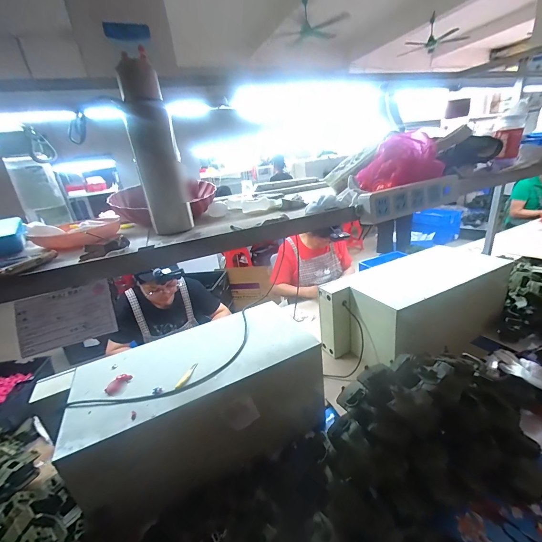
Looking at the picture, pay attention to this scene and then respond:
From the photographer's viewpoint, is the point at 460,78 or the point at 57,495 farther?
the point at 460,78

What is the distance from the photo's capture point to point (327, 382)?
2.976 feet

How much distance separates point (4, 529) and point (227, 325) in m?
0.601

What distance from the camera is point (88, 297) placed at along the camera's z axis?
1.083 feet

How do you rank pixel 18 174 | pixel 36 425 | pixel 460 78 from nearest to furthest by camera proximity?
pixel 18 174
pixel 36 425
pixel 460 78

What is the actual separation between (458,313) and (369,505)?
768 mm

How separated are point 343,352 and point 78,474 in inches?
34.15

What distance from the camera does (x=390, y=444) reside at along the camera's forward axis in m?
0.563

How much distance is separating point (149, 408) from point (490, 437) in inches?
27.95

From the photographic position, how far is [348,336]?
3.540ft

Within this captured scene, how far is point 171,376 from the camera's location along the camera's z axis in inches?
25.70

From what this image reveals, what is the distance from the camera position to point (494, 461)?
1.908ft

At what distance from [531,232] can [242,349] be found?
6.272ft

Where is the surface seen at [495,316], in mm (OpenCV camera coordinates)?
(895, 182, 1109)

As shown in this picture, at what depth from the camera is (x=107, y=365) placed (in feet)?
2.381

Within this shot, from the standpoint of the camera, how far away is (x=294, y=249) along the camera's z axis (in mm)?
1592

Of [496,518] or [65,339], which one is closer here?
[65,339]

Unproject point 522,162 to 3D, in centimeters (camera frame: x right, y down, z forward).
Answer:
(65.8, -28.3, 72.6)

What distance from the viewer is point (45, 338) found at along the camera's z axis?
1.027 feet

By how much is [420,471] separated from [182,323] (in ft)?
3.344

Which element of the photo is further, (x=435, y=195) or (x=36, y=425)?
(x=36, y=425)

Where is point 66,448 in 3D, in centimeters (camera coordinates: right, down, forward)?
(-38.0, 33.0, 51.5)

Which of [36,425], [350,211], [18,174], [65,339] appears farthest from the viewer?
[36,425]
